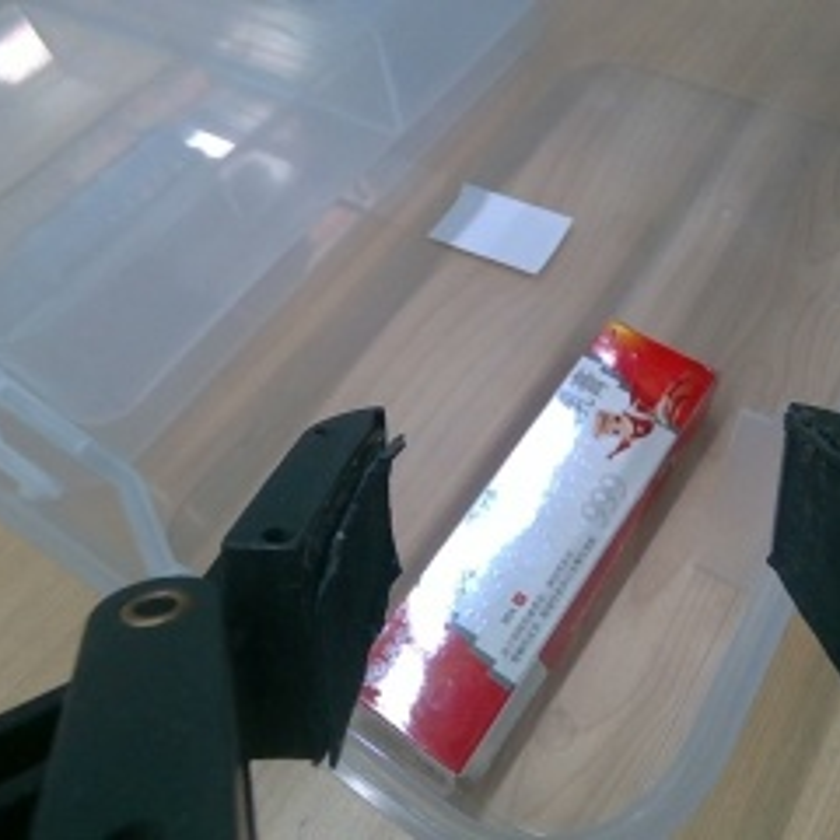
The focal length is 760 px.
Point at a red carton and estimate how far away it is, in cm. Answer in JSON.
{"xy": [481, 631], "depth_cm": 20.6}
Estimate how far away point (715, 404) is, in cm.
26.9
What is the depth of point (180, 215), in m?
0.343
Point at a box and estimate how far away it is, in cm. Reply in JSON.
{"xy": [110, 197], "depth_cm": 35.3}
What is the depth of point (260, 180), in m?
0.351
